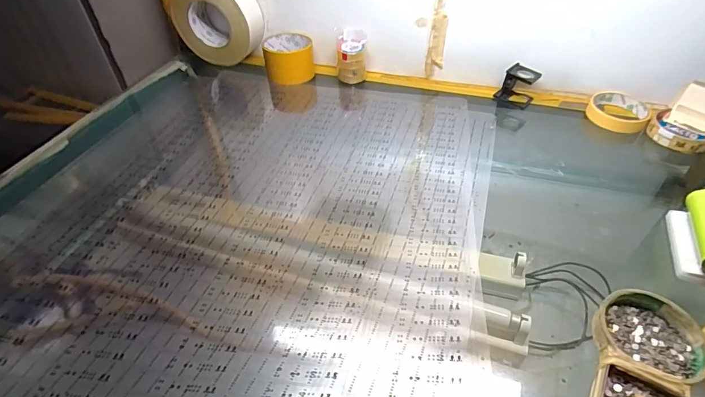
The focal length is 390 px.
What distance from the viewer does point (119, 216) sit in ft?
1.497

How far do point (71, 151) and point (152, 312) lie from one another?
362 mm

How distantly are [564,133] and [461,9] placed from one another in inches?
12.41

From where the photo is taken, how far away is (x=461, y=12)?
0.614m

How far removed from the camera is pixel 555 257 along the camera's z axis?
61.1 cm

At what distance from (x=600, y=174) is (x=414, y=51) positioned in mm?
440

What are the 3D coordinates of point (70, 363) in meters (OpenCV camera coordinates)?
(-0.232, 0.137, 0.330)

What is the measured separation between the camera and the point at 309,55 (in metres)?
0.678

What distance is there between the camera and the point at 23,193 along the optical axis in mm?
531

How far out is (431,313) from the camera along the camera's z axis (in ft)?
1.069

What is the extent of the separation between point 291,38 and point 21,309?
21.87 inches

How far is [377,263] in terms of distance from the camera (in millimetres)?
391

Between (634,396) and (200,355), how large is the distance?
34.9cm

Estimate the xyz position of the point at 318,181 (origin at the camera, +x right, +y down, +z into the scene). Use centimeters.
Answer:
(-4.2, -2.1, 49.0)

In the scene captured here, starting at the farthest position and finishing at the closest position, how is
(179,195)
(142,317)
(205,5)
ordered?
(205,5) > (179,195) > (142,317)

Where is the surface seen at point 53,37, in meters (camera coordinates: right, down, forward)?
(-0.781, -0.421, 1.073)

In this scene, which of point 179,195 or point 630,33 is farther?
point 630,33

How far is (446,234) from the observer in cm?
41.7

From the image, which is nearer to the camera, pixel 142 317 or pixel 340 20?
pixel 142 317

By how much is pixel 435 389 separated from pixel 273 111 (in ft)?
1.601

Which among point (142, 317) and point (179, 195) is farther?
point (179, 195)

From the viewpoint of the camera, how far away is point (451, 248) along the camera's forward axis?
1.300 ft

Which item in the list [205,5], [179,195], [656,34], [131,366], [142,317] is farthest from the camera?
[205,5]
